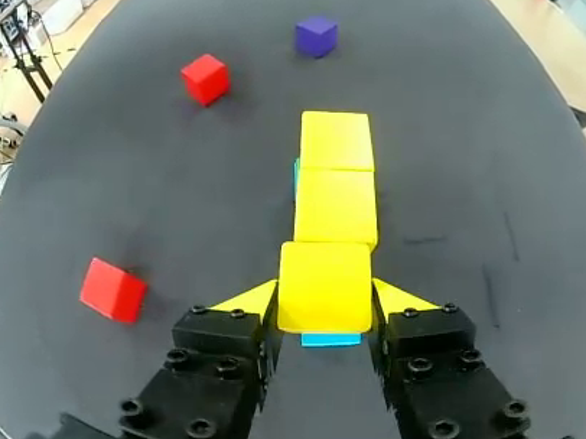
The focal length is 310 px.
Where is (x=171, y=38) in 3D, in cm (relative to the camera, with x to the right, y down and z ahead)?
(-15.9, -21.2, 30.5)

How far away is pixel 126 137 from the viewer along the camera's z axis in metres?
0.242

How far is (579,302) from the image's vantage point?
15.6 cm

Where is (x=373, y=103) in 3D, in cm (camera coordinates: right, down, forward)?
(6.8, -10.0, 24.4)

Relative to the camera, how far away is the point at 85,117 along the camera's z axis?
10.15 inches

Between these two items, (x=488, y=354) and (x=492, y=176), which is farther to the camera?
(x=492, y=176)

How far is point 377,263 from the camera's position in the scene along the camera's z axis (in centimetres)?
18.8

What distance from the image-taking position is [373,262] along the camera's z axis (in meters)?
0.189

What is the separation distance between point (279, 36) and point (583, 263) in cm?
38.0

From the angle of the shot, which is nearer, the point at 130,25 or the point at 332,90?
the point at 332,90

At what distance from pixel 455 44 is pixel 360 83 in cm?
15.9

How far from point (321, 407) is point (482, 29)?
470 millimetres

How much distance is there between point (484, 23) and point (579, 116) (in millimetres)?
500

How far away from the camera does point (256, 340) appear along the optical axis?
0.253 ft

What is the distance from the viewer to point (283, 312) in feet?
0.314

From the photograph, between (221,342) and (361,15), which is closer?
(221,342)

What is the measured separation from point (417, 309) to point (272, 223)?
5.23 inches

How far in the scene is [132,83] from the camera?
27.4 centimetres

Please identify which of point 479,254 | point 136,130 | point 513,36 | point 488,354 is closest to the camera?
point 488,354

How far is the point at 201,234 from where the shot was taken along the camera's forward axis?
20.2 centimetres

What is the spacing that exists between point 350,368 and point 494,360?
96 mm

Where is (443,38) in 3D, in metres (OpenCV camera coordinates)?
(0.179, -0.217, 0.288)

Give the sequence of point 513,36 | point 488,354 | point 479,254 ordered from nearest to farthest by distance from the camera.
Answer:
point 488,354 → point 479,254 → point 513,36
